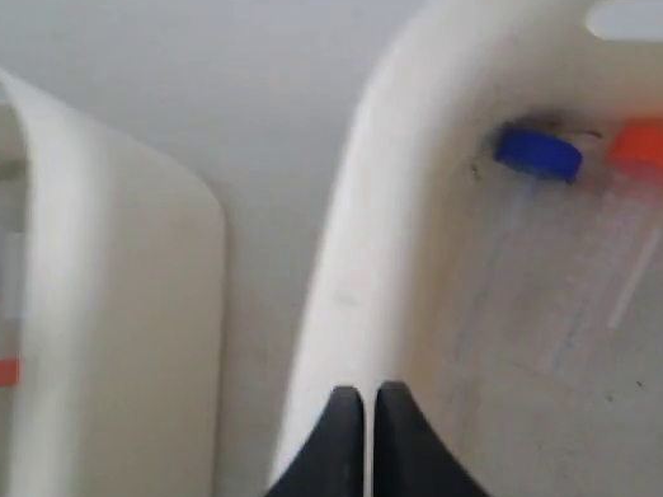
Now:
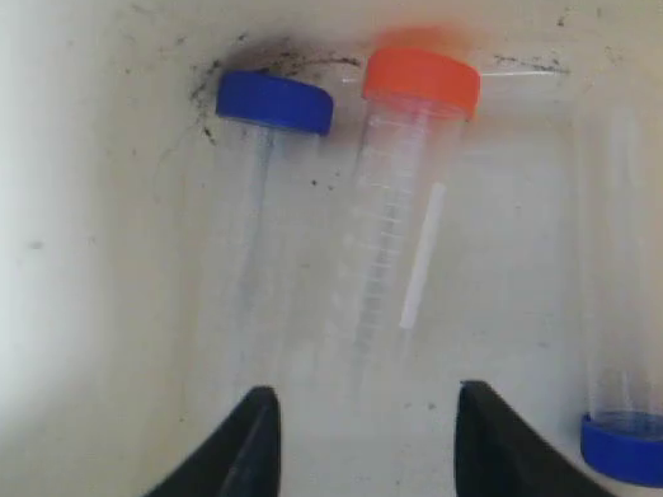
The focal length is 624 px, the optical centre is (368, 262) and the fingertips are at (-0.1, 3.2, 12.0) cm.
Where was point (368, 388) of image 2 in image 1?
[564, 374]
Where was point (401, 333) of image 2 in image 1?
[602, 336]
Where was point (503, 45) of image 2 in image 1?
out of view
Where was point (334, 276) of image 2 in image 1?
[561, 282]
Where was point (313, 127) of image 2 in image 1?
[565, 177]
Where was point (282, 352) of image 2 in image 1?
[507, 334]
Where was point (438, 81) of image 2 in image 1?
out of view
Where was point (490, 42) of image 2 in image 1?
out of view
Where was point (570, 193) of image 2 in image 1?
out of view
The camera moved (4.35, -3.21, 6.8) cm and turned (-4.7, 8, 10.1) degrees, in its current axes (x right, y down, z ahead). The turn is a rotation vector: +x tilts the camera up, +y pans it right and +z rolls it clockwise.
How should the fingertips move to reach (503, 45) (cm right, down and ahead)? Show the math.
Match in image 1: out of view, so can't triangulate
Depth ≈ 19.4 cm
Right of the camera = (x - centre x) · depth / focal length = (503 - 368) · 19.4 / 624 = 4.2 cm
Down from the camera = (y - centre y) · depth / focal length = (45 - 262) · 19.4 / 624 = -6.7 cm
Offset = (right, down, depth) - fingertips = (4.2, -6.7, 19.4) - (-0.1, 3.2, 12.0) = (4.3, -9.9, 7.4) cm
Would the fingertips close on that exact spot? no
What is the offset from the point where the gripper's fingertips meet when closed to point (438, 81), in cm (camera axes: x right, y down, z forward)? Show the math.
Match in image 1: out of view, so can't triangulate
Depth ≈ 18.6 cm
Right of the camera = (x - centre x) · depth / focal length = (438 - 368) · 18.6 / 624 = 2.1 cm
Down from the camera = (y - centre y) · depth / focal length = (81 - 262) · 18.6 / 624 = -5.4 cm
Offset = (right, down, depth) - fingertips = (2.1, -5.4, 18.6) - (-0.1, 3.2, 12.0) = (2.2, -8.6, 6.6) cm
Would the fingertips close on that exact spot? no
